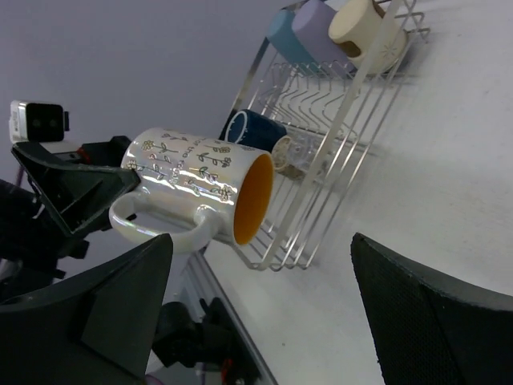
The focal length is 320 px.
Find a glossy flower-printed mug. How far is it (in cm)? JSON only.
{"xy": [209, 184], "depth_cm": 24.1}
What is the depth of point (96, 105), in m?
0.60
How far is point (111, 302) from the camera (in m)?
0.09
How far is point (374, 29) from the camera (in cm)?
39.4
